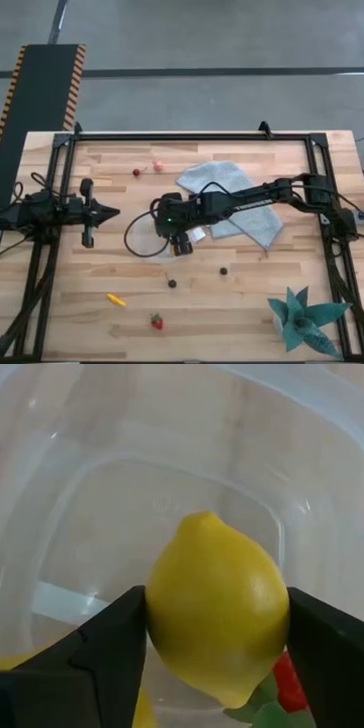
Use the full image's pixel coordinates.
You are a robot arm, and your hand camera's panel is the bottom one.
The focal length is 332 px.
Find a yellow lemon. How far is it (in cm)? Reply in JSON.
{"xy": [217, 621], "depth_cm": 8.9}
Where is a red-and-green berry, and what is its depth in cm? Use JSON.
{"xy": [284, 687], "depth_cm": 11.7}
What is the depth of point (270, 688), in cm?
12.2
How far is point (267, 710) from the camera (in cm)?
12.1
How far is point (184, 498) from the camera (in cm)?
15.6
